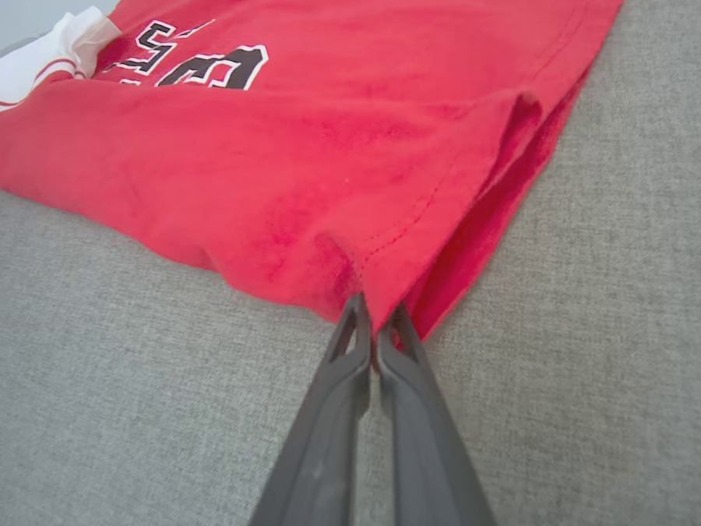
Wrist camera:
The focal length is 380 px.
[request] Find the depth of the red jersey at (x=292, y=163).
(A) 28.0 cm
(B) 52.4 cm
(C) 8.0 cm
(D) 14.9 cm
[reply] D
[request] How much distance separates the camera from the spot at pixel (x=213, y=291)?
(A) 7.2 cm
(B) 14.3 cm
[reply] B
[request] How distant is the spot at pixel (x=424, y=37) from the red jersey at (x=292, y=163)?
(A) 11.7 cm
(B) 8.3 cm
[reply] B
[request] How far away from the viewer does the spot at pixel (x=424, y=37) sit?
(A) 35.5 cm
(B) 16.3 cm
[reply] B
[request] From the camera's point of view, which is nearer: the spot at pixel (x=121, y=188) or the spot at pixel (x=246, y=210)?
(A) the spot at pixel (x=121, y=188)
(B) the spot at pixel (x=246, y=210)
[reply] B
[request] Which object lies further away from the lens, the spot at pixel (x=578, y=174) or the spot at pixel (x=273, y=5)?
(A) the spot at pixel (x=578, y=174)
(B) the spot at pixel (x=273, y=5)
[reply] B
